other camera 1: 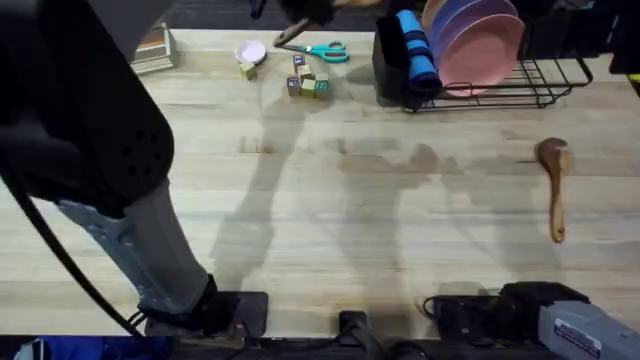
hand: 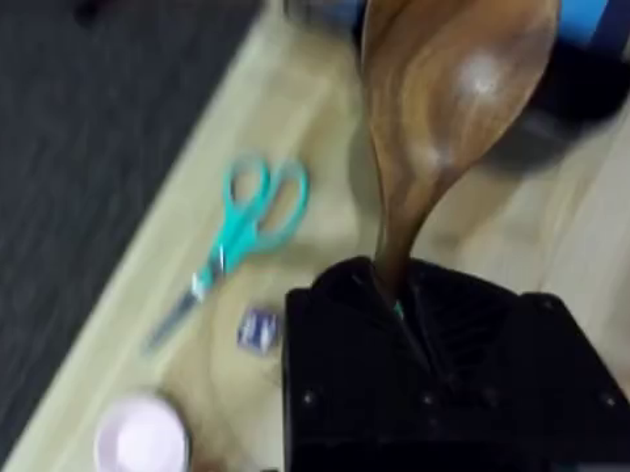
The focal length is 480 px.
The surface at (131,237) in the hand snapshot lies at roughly 4.6 ft from the camera.
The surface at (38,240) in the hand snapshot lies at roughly 4.7 ft from the camera.
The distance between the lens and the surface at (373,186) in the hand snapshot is 1.4 ft.
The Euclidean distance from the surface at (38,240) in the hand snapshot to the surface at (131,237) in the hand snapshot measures 1.1 ft.
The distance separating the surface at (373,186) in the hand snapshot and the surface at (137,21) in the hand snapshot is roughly 4.7 ft.
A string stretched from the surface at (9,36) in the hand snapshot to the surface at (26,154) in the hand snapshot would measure 1.5 ft.
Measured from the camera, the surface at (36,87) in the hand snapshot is 5.1 ft away.
